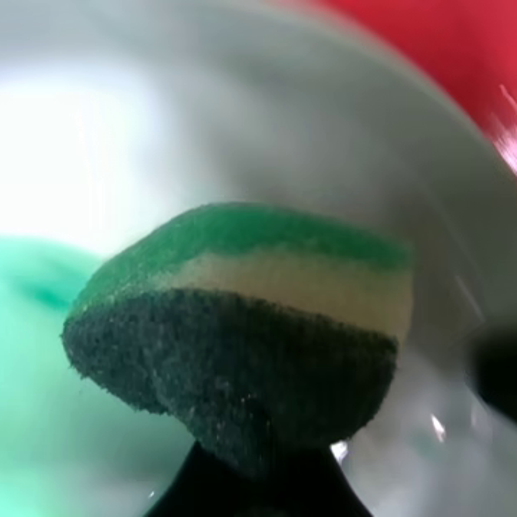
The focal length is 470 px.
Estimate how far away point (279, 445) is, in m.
0.071
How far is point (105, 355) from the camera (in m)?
0.078
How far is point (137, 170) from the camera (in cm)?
8.3
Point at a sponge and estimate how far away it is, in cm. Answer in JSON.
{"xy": [239, 322], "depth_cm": 6.8}
